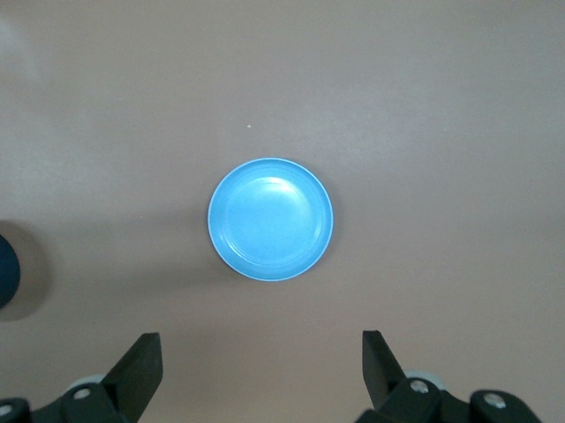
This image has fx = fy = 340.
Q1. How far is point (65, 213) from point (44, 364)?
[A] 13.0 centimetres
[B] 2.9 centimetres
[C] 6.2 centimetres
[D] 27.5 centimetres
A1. [D]

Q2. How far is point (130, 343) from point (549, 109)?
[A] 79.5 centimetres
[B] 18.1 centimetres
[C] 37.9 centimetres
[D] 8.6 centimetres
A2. [A]

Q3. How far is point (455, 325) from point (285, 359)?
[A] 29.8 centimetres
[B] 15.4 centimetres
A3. [A]

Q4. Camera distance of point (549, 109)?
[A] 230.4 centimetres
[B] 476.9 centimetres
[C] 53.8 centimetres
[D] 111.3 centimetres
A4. [C]

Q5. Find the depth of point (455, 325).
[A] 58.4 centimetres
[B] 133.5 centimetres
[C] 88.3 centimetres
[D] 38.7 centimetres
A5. [A]

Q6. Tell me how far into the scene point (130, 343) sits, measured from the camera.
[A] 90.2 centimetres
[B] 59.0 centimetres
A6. [B]

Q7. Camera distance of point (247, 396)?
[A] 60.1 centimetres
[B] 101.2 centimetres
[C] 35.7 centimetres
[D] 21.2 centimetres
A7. [A]

